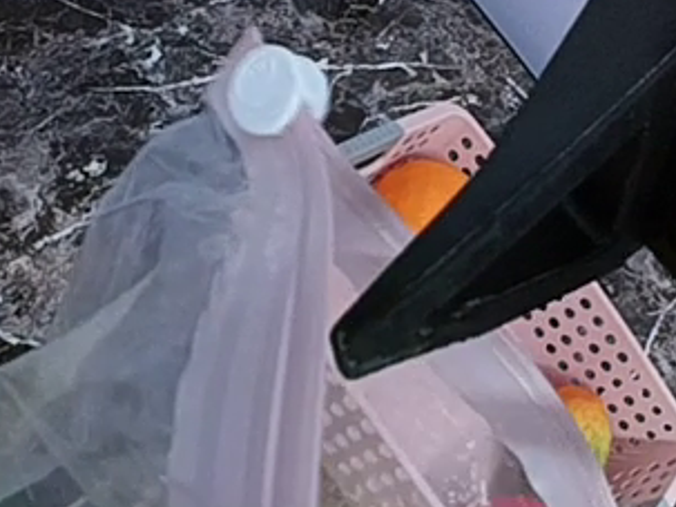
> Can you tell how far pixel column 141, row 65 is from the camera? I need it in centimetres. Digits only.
50.3
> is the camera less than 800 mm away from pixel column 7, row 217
Yes
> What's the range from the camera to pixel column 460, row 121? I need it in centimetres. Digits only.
50.2
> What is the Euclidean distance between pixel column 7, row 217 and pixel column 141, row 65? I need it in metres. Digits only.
0.154
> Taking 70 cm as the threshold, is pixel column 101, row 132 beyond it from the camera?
No
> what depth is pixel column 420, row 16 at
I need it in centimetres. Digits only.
68.2
